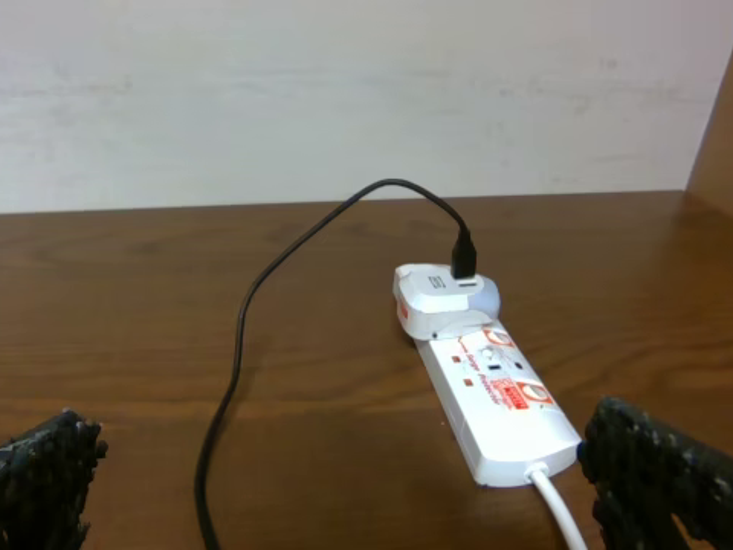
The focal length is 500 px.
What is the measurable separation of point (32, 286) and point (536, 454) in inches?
17.29

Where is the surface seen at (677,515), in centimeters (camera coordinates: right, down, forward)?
(4.2, 3.3, 7.1)

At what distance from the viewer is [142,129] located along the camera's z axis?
541mm

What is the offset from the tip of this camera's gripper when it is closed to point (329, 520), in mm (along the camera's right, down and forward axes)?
(-12, 95, 167)

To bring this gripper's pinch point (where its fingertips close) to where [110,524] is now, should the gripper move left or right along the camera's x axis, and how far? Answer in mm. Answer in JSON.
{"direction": "left", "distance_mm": 126}

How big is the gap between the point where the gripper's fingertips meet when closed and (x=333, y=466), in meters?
0.212

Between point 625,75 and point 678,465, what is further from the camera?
point 625,75

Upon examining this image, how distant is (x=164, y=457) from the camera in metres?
0.287

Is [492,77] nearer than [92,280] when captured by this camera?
No

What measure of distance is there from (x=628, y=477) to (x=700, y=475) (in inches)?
0.51

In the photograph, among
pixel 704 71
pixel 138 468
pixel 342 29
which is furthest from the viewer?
pixel 704 71

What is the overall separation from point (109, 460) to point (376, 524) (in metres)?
0.160

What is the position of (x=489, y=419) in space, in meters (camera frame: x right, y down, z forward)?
(0.070, 0.083, 0.293)

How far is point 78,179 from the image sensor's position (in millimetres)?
555

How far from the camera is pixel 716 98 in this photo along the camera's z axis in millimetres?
657

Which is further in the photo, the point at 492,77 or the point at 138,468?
the point at 492,77

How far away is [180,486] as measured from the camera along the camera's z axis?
27.1 centimetres

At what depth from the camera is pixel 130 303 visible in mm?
418

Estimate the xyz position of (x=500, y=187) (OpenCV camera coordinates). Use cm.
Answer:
(17.3, -11.5, 66.6)

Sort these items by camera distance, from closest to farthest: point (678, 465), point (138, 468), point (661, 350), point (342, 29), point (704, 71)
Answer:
point (678, 465)
point (138, 468)
point (661, 350)
point (342, 29)
point (704, 71)

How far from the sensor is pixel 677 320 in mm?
442

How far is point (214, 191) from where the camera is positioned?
595 millimetres

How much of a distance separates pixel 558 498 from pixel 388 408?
11.2cm

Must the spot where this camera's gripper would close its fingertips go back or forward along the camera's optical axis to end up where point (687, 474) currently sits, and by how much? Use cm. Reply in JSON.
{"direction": "back", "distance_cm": 2.4}

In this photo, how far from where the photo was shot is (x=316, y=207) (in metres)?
0.613

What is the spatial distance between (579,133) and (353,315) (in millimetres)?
418

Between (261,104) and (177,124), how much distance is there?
0.099 m
